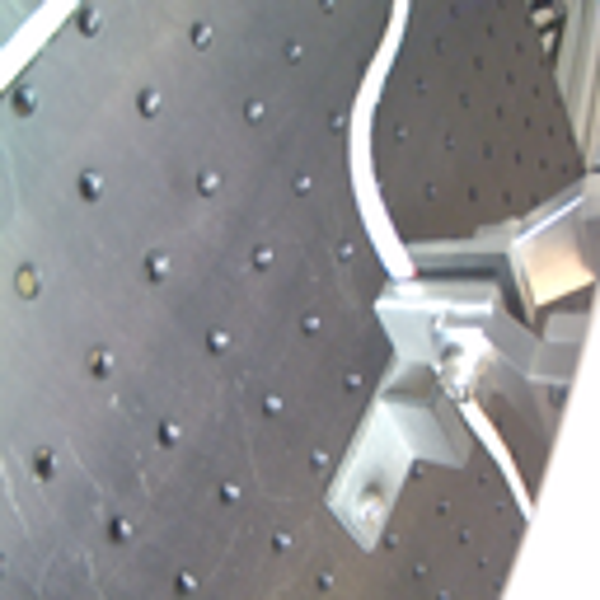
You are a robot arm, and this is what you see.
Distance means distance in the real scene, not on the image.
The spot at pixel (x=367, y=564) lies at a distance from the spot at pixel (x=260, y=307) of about 89 millimeters.
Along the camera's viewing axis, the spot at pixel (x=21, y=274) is 114 millimeters out.
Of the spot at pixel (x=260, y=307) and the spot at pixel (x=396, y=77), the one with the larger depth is the spot at pixel (x=396, y=77).
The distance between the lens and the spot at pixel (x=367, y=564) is 182 millimeters.
